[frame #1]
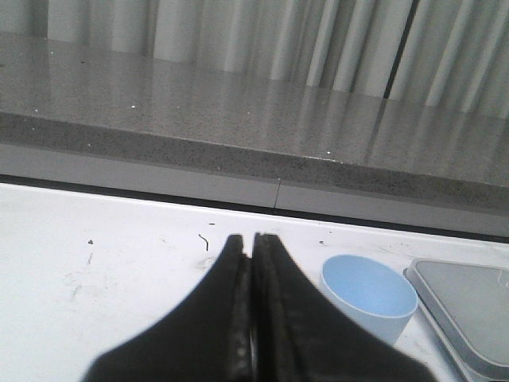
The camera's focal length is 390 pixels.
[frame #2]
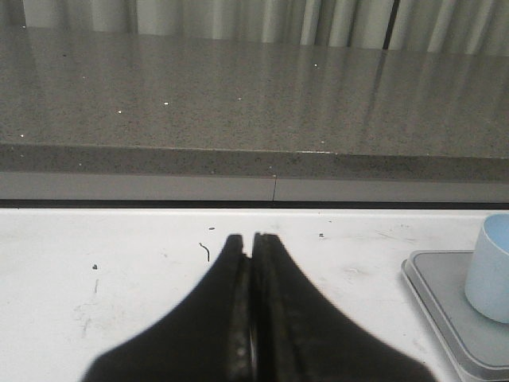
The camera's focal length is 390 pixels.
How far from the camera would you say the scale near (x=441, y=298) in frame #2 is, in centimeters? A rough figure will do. About 39 cm.
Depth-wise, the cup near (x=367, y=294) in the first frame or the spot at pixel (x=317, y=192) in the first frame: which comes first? The cup near (x=367, y=294) in the first frame.
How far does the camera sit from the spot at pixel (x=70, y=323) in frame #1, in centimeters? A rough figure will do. About 32 cm.
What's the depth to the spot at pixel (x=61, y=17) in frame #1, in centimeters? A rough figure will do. About 102 cm.
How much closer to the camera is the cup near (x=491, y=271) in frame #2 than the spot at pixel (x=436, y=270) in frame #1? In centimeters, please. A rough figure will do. 8 cm.
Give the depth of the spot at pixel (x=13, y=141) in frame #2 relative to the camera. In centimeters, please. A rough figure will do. About 49 cm.
